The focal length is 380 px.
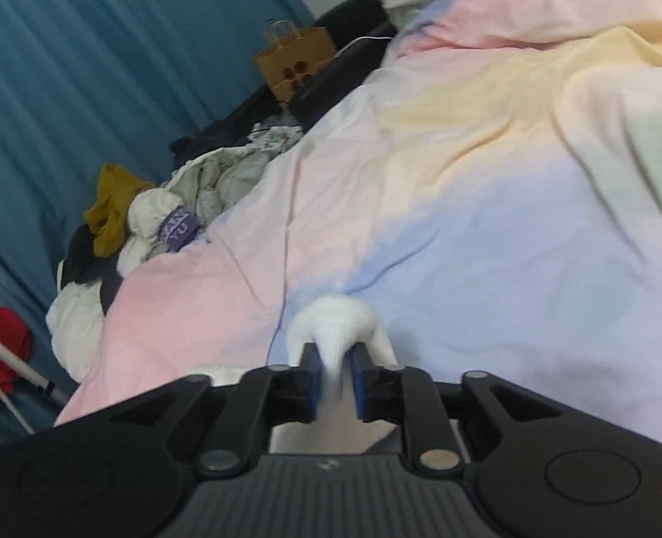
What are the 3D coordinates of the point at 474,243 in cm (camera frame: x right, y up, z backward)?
(10.7, 1.9, -26.7)

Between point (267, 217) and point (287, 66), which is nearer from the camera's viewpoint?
point (267, 217)

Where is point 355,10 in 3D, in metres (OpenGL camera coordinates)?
(0.088, 0.946, -1.144)

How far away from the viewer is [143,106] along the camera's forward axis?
122.9 cm

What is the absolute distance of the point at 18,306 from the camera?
1.078 m

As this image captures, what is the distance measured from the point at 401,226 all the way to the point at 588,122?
19.7 centimetres

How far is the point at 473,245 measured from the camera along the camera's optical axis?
26.6 centimetres

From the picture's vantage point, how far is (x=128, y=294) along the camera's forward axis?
430mm

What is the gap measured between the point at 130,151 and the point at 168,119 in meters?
0.196

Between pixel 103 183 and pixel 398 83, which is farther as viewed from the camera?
pixel 103 183

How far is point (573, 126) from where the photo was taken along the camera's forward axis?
0.262m

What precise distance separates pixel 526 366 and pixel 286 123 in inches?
50.84

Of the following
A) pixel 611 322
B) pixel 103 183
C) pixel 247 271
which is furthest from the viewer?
pixel 103 183

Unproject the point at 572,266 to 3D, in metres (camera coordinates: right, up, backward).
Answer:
(0.156, 0.002, -0.207)

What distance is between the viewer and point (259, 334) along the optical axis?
1.008ft

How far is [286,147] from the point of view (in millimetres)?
1057

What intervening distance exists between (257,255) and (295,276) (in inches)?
2.39

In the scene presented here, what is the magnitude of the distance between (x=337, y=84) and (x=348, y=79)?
3.3cm

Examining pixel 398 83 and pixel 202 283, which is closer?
pixel 202 283

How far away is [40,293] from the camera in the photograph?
3.694 ft

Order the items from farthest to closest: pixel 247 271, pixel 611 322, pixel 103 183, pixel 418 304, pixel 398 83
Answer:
pixel 103 183 > pixel 398 83 > pixel 247 271 > pixel 418 304 > pixel 611 322

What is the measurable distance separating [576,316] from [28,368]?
4.751ft

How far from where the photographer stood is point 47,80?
0.976m
